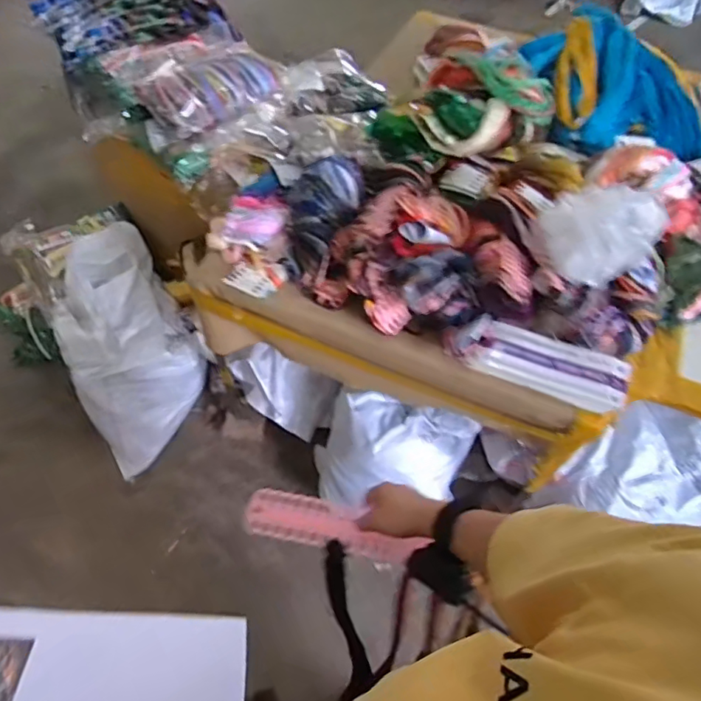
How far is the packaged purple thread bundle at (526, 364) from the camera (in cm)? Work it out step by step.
Opposite edges: (447, 333), (626, 392)
Actual span ≈ 32.9 cm
Span in pixels = √((626 − 447)² + (392 − 333)²) = 188 px
Focal length ≈ 530 px
Depth = focal length × actual span / span in pixels = 530 × 32.9 / 188 = 92.8 cm
